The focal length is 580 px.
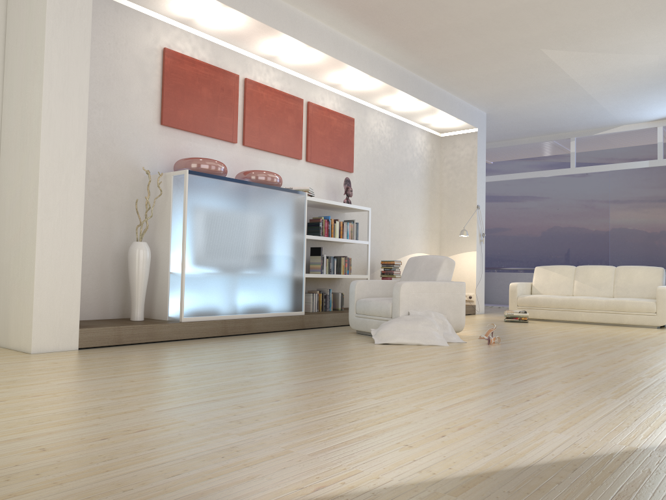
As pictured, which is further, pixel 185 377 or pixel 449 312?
pixel 449 312

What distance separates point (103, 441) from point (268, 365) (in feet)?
6.07

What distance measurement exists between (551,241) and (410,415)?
594 inches

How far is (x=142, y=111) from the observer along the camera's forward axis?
5715 millimetres

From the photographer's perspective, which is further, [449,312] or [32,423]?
[449,312]

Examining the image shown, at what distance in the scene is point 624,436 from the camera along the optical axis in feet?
7.52

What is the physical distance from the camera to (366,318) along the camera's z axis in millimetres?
6003

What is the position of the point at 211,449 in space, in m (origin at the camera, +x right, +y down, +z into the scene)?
(-0.42, 0.69, 2.01)

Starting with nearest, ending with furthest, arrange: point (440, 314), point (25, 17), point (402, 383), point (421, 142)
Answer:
point (402, 383) < point (25, 17) < point (440, 314) < point (421, 142)

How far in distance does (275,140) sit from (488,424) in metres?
5.30

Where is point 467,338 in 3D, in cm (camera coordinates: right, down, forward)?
(139, 91, 595)

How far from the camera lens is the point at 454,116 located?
9393 millimetres

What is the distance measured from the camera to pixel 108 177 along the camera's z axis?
5.42 meters

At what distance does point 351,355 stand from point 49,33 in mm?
3320

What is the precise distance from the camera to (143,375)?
11.2ft

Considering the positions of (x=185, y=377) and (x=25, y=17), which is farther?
(x=25, y=17)

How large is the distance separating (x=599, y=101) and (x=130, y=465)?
976 centimetres

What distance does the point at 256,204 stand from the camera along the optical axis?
19.6ft

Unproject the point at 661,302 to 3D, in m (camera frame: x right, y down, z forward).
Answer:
(4.37, 0.70, 7.66)

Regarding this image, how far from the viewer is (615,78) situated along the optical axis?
8.44 meters

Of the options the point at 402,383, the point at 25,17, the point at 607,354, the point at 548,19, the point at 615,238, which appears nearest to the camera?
the point at 402,383

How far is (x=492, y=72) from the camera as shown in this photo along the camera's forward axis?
8302mm

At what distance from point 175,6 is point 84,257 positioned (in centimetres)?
261
